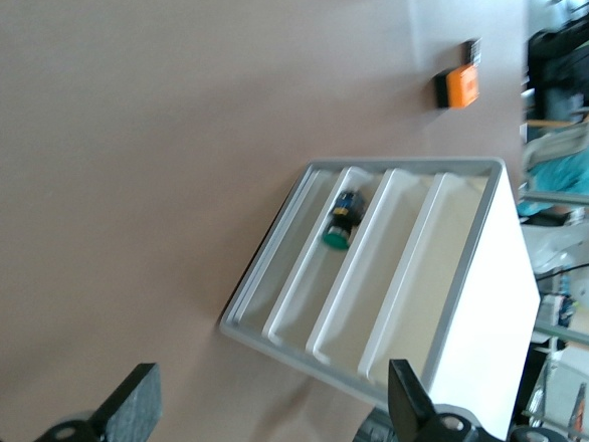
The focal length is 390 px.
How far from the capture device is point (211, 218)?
1.620 ft

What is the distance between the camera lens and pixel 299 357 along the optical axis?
440 mm

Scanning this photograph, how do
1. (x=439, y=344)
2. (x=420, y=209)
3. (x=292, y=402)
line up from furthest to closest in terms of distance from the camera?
(x=292, y=402)
(x=420, y=209)
(x=439, y=344)

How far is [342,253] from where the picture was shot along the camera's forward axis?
504 millimetres

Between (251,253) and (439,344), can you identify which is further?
(251,253)

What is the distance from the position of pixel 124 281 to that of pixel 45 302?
0.246 ft

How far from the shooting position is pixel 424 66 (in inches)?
33.21

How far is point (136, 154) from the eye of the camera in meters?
0.415

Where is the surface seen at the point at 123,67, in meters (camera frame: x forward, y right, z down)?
(0.394, -0.173, -0.155)

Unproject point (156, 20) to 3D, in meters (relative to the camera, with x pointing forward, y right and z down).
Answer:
(0.413, -0.146, -0.212)

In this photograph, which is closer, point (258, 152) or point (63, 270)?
point (63, 270)

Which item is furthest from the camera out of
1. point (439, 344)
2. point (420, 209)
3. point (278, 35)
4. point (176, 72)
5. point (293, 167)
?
point (293, 167)

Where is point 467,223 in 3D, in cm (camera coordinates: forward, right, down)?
(42.7, 19.2, 0.3)

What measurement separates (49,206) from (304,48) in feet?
1.313

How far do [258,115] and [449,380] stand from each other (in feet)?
1.285

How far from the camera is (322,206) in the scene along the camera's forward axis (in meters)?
0.551

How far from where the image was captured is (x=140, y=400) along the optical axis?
133 millimetres

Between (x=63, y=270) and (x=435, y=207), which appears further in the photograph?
(x=435, y=207)

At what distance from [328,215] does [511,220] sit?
0.741 ft

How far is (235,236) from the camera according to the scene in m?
0.526

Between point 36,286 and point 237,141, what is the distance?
10.87 inches

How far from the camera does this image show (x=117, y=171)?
1.323 feet

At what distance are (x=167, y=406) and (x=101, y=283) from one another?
0.186 metres
